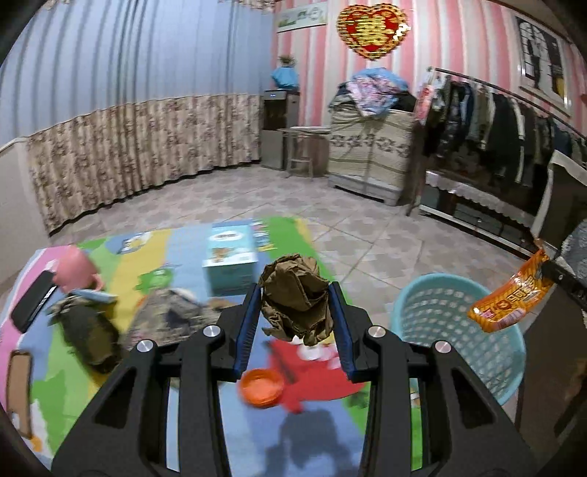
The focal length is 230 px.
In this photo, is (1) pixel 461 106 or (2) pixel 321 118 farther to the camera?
(2) pixel 321 118

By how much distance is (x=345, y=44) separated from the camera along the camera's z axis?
6.122 ft

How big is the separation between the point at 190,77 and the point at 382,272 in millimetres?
2559

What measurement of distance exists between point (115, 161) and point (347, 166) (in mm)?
2255

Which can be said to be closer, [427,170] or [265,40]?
[427,170]

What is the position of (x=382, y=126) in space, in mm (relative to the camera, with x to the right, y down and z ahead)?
(758, -911, 1678)

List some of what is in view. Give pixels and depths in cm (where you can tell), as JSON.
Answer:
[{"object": "dark snack bag", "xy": [172, 315], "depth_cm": 20.7}, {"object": "teal box", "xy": [230, 260], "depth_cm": 29.8}, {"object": "crumpled brown paper ball", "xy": [295, 297], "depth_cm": 10.8}, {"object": "play mat", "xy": [176, 249], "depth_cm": 38.0}, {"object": "brown phone case", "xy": [18, 389]}, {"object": "black remote", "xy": [32, 301]}]

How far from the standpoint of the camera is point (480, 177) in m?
1.58

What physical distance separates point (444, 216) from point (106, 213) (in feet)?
10.06

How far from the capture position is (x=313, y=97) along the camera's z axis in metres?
2.43

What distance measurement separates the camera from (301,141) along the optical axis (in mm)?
2526

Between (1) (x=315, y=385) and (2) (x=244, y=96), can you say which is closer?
(1) (x=315, y=385)

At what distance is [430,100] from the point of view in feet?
4.30

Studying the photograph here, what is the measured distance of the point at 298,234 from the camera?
472mm

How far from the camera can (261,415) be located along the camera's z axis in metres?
0.16

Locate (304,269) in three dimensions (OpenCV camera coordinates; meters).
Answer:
(0.006, 0.017, 0.111)

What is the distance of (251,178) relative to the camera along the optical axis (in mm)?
2445

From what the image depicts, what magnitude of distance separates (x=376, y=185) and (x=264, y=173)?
133.4cm
